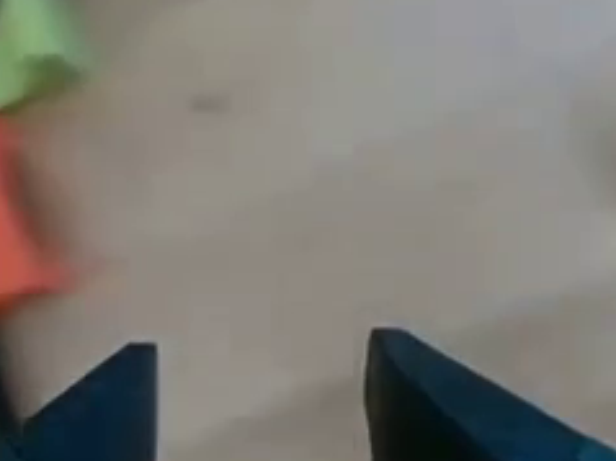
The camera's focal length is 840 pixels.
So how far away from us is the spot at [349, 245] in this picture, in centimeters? 26.5
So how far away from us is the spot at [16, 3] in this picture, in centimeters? 25.1
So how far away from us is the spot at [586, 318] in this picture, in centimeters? 25.4
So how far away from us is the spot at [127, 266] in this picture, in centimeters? 27.3
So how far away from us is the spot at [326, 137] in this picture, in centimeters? 26.8
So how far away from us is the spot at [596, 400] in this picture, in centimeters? 25.2
